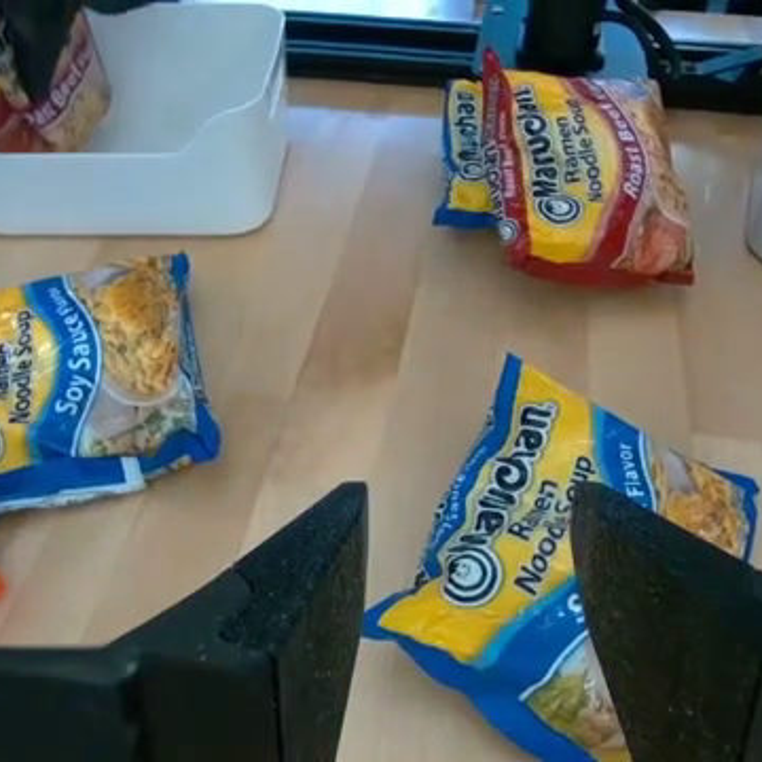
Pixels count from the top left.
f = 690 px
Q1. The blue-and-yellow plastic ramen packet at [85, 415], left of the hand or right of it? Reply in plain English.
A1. The answer is left.

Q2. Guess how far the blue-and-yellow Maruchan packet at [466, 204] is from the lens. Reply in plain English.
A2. Roughly 38.5cm from the viewpoint.

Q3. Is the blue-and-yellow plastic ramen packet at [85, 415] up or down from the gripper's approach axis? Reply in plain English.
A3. Move down.

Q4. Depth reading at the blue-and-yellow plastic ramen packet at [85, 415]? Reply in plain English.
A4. Its depth is about 29.2cm.

